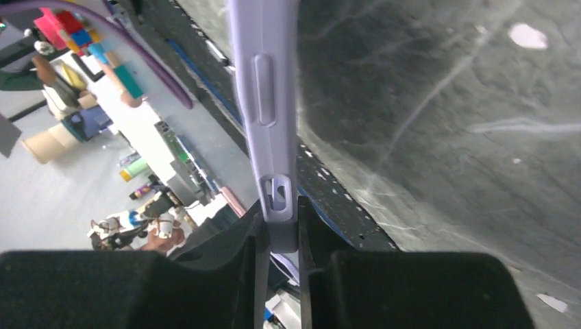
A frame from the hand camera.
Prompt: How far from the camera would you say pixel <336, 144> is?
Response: It's roughly 16.7 centimetres from the lens.

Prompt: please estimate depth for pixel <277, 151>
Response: I'd say 8.8 centimetres.

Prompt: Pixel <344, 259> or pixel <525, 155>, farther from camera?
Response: I'd go with pixel <525, 155>.

